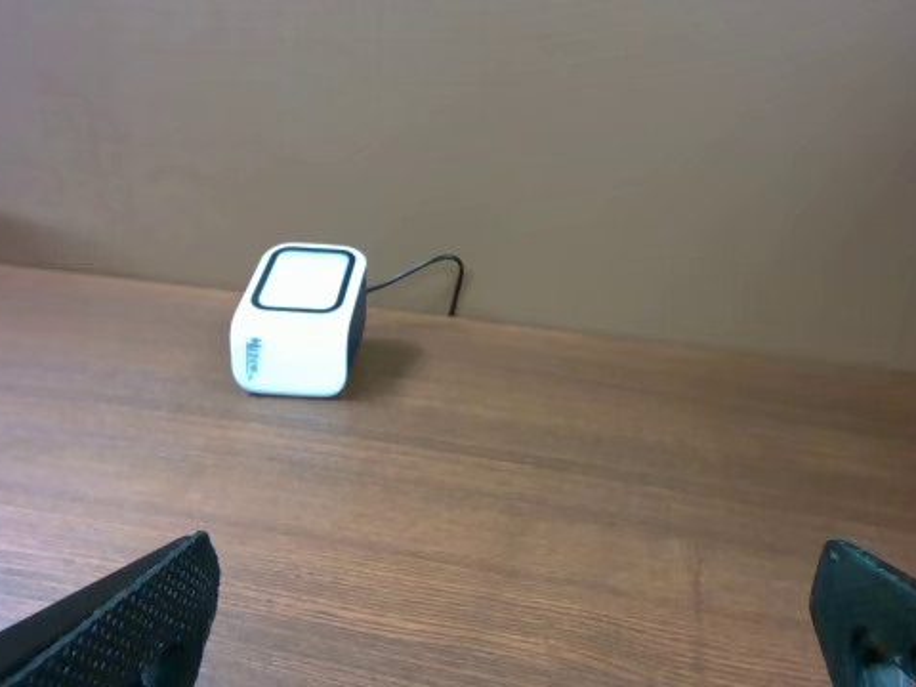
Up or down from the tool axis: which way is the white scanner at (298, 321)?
Down.

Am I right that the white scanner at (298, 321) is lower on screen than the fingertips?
No.

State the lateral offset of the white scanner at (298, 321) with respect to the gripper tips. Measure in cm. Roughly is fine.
17 cm to the left.

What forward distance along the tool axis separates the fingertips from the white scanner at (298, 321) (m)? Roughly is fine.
About 0.36 m.

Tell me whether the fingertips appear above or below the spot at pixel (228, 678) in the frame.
Above.

